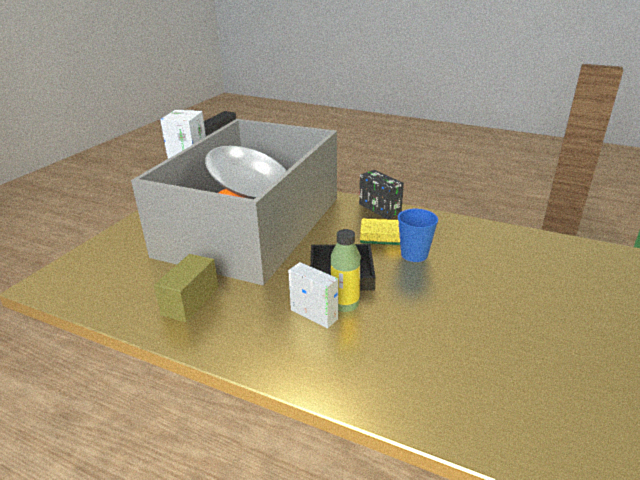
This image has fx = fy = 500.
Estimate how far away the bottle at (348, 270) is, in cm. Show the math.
True size ≈ 4.6 cm
Edge pixels: (331, 270), (359, 270)
Apparent size = 359 - 331 = 28 px
Depth = focal length * true size / apparent size = 500 * 4.6 / 28 = 82.1 cm
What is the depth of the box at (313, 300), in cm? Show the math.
True size ≈ 8.9 cm
Edge pixels: (313, 268), (313, 320)
Apparent size = 320 - 268 = 52 px
Depth = focal length * true size / apparent size = 500 * 8.9 / 52 = 85.6 cm
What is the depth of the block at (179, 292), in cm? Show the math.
True size ≈ 12.6 cm
Edge pixels: (160, 313), (213, 259)
Apparent size = sqrt((213 - 160)^2 + (313 - 259)^2) = 76 px
Depth = focal length * true size / apparent size = 500 * 12.6 / 76 = 82.9 cm
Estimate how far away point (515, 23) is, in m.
3.331
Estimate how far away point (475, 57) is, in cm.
354.4
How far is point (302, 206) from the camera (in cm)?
102.8
